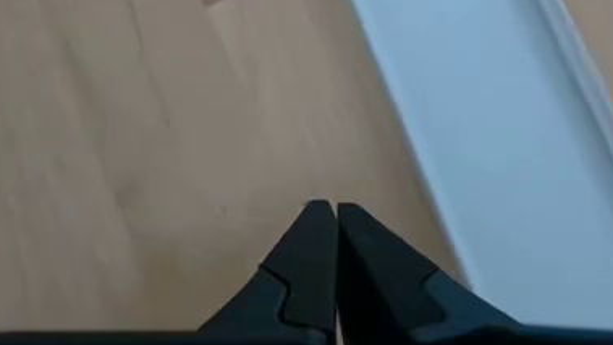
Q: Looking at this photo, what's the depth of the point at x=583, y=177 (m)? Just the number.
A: 0.136
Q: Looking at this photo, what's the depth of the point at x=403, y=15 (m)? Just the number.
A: 0.139
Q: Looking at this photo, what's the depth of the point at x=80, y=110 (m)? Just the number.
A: 0.138
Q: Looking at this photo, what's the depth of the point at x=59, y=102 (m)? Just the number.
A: 0.138
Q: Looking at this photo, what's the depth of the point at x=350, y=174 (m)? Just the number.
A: 0.136
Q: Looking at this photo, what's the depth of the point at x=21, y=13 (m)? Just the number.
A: 0.141
